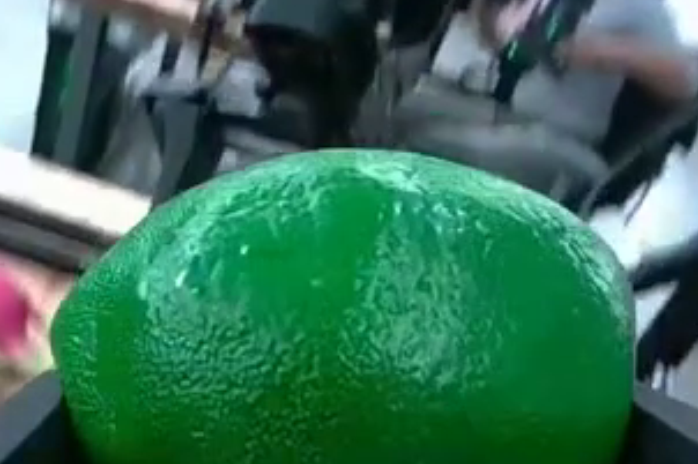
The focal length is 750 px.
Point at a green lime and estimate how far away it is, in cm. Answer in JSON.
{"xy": [343, 382], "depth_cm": 7.9}
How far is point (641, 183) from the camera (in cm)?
204.5
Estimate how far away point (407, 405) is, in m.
0.08
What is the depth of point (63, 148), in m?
2.05
